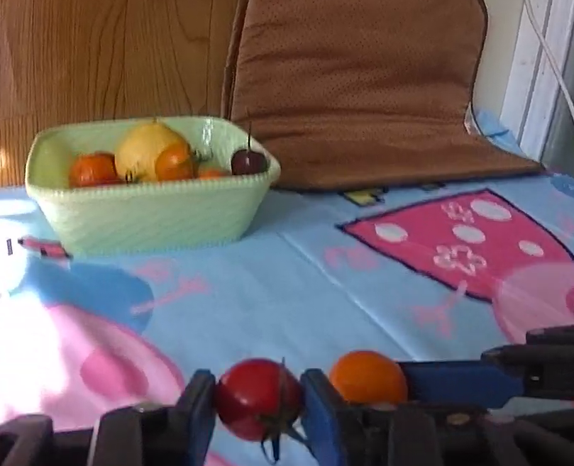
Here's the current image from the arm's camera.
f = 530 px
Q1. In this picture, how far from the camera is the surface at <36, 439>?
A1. Approximately 8 centimeters.

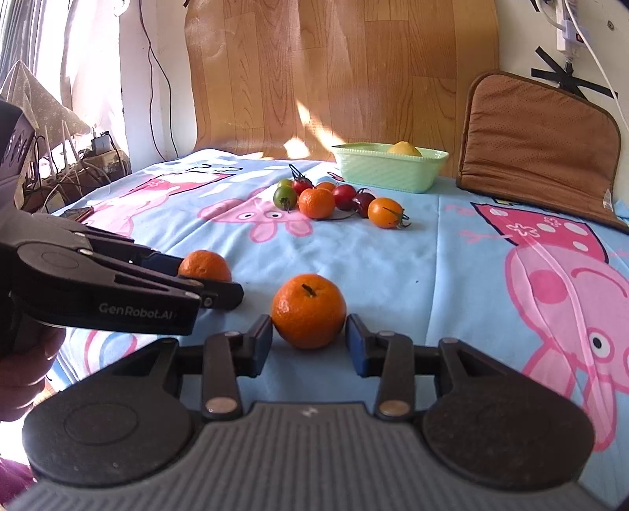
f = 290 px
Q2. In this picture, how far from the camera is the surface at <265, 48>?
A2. Approximately 56 centimeters.

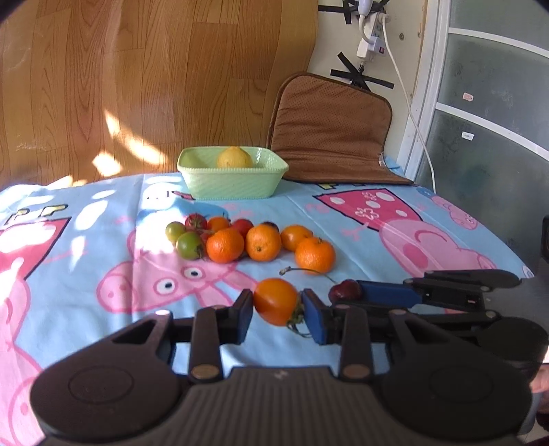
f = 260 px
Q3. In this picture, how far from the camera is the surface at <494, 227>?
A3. Approximately 53 centimeters.

